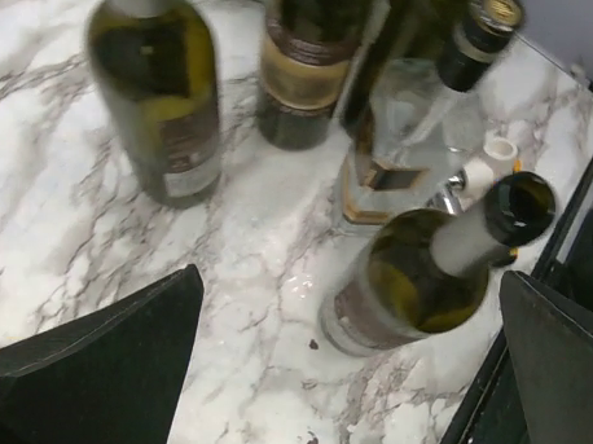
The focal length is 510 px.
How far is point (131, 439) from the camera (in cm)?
10.6
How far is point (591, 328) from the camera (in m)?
0.100
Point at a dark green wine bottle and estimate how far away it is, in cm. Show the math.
Position in the image: (149, 38)
Endpoints: (91, 65), (211, 38)
Apparent size = √((211 - 91)² + (65 - 38)²) = 123 px
Real size ≈ 6.7 cm
Distance from the camera = focal length × real size / apparent size = 510 × 6.7 / 123 = 27.8 cm
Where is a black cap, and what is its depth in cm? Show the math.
Position in the image: (493, 17)
Endpoints: (459, 24), (498, 54)
Apparent size = √((498 - 459)² + (54 - 24)²) = 49 px
Real size ≈ 2.5 cm
Distance from the camera = focal length × real size / apparent size = 510 × 2.5 / 49 = 26.0 cm
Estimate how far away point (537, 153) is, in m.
0.581
